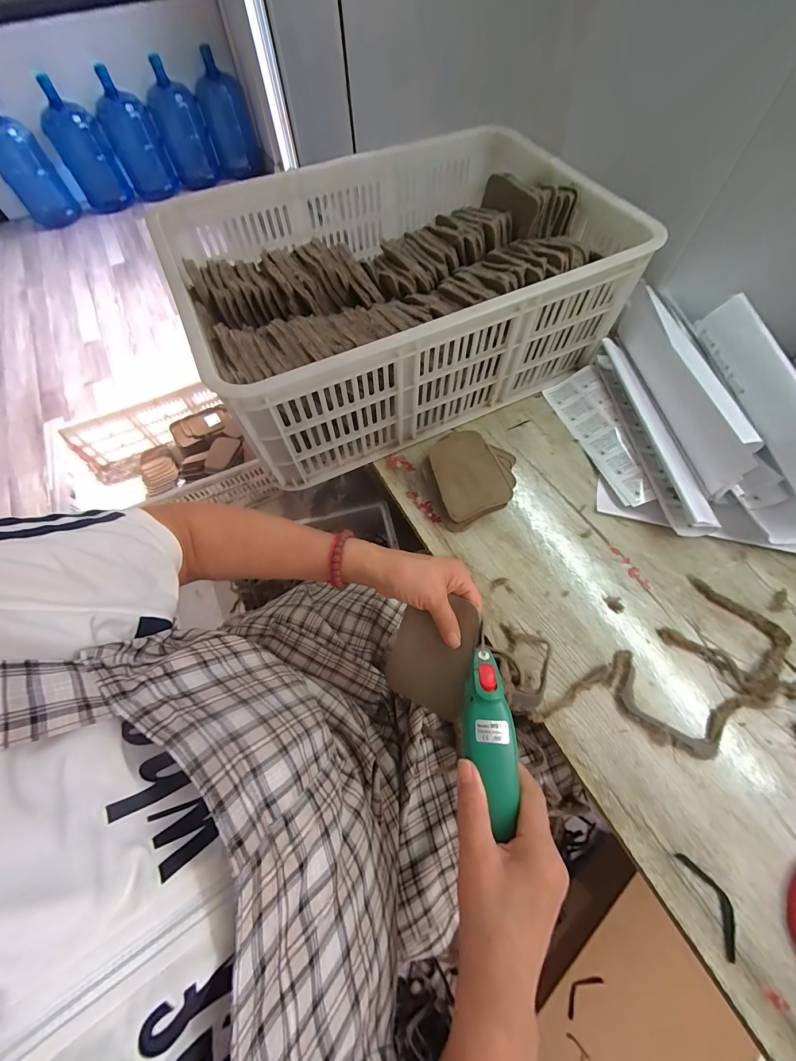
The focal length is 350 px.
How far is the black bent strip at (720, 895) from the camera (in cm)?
32.1
